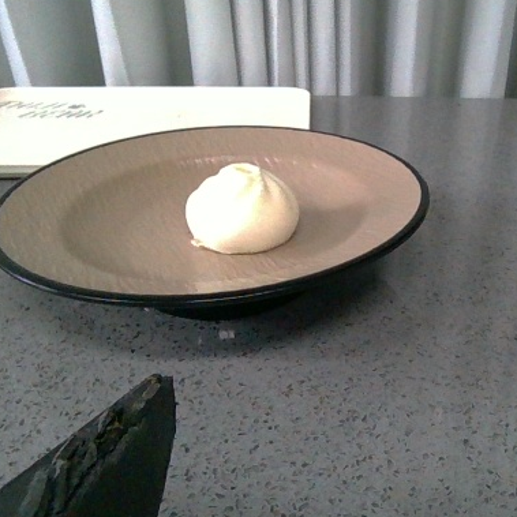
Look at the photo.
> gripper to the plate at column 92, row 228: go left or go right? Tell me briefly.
For the plate at column 92, row 228, it's left.
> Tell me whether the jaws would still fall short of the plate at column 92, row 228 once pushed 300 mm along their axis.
no
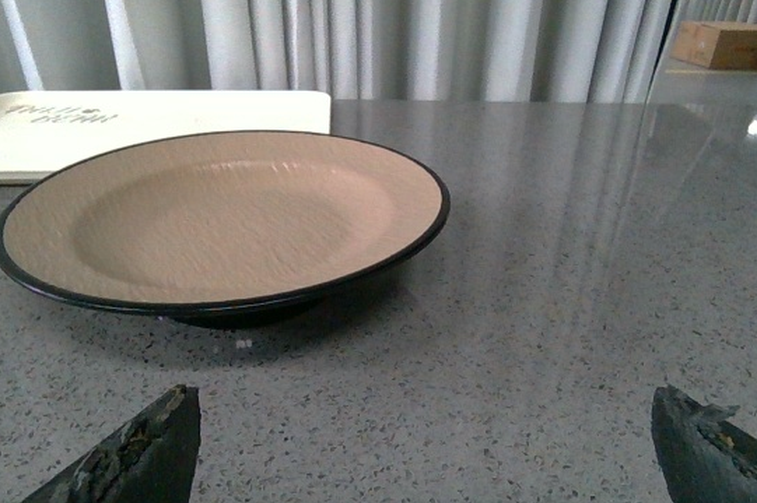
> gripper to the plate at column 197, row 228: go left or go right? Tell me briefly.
For the plate at column 197, row 228, it's left.
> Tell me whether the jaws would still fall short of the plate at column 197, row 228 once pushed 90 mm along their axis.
yes
